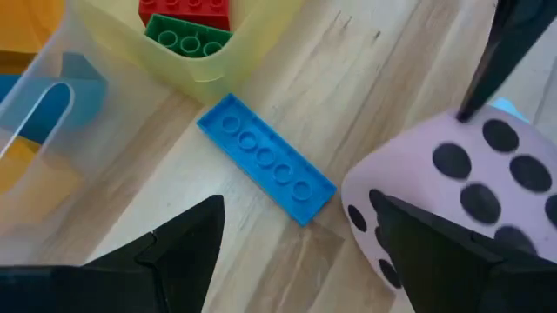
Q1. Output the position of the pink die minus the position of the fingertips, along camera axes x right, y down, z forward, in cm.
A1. [7.3, -1.4, 1.2]

